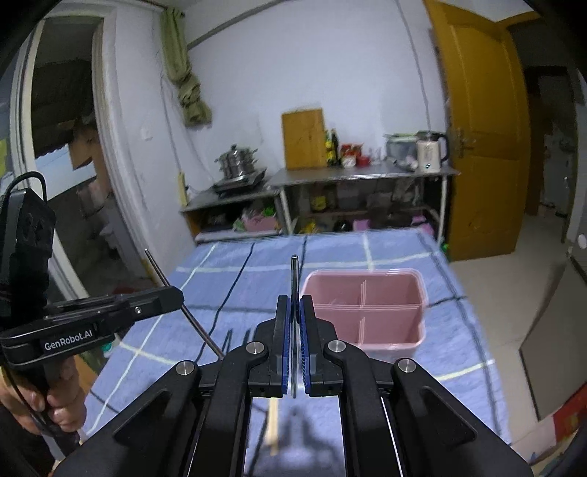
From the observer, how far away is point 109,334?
89mm

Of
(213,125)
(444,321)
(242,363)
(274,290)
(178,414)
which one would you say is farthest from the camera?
(213,125)

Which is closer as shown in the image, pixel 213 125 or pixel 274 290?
pixel 274 290

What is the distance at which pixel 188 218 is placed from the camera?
149.6 cm

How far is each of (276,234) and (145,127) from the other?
113.4 cm

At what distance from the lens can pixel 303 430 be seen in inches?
8.88

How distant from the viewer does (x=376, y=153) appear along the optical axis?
56.20 inches

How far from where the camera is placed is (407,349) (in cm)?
20.5

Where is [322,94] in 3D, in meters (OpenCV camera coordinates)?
(0.224, -1.086, 1.340)

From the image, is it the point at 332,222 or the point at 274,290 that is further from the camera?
the point at 332,222

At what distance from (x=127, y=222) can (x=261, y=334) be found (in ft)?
5.064

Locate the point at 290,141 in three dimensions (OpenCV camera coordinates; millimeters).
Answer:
(-10, -770, 1528)

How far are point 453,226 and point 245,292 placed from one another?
146.2cm

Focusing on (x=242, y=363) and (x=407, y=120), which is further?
(x=407, y=120)

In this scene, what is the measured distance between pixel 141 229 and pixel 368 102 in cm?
174.7

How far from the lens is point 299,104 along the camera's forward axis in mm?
1407

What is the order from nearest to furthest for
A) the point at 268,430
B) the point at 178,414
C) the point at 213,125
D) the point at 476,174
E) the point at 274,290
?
the point at 178,414, the point at 268,430, the point at 274,290, the point at 476,174, the point at 213,125

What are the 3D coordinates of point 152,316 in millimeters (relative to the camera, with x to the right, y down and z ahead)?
(-98, 49, 132)

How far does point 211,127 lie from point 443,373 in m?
1.970

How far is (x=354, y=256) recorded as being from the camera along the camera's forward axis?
552mm

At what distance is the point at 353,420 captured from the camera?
4.6 cm

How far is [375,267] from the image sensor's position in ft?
1.639

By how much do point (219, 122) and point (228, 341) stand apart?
171.0cm
